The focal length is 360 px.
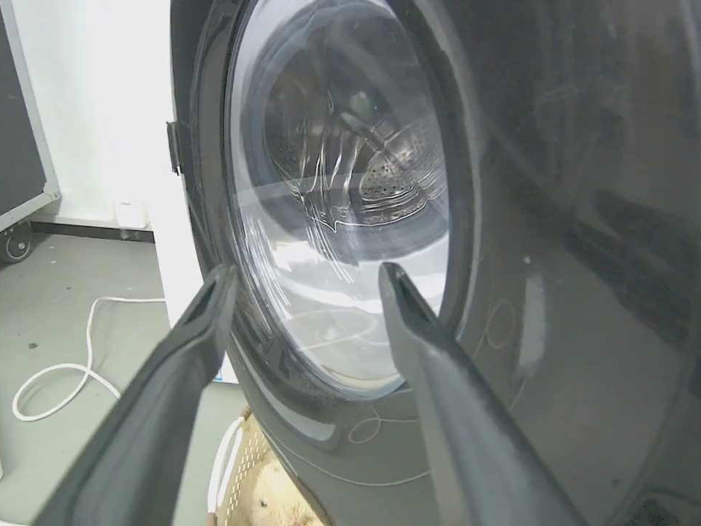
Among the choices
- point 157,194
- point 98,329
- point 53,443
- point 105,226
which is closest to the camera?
point 157,194

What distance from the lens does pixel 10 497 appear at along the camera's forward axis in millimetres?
466

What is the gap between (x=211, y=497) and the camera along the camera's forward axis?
14.43 inches

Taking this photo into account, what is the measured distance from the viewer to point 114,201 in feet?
3.389

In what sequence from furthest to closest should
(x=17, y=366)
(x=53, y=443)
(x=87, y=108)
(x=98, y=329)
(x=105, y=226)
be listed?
1. (x=105, y=226)
2. (x=87, y=108)
3. (x=98, y=329)
4. (x=17, y=366)
5. (x=53, y=443)

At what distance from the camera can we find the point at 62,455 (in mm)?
528

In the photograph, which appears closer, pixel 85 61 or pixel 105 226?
pixel 85 61

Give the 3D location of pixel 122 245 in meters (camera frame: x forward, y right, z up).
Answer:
(1.086, -0.742, 0.054)

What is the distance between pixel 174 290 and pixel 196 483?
0.296m

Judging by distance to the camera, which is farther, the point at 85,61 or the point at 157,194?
the point at 85,61

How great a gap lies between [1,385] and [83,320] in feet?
0.668

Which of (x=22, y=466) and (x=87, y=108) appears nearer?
(x=22, y=466)

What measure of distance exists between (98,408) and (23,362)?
24.0cm

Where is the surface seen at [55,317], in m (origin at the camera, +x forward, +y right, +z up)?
(0.787, -0.711, -0.133)

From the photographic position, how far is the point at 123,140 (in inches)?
37.34

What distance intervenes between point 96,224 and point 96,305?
15.54 inches

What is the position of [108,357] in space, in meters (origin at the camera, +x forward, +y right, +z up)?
(0.706, -0.511, -0.201)

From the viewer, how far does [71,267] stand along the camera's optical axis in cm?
96.0

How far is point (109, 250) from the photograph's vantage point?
105.8 centimetres

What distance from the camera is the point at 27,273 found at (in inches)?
36.39

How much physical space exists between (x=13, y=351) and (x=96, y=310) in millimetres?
183

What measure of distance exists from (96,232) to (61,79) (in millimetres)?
474

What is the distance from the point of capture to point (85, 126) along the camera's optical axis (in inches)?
36.42
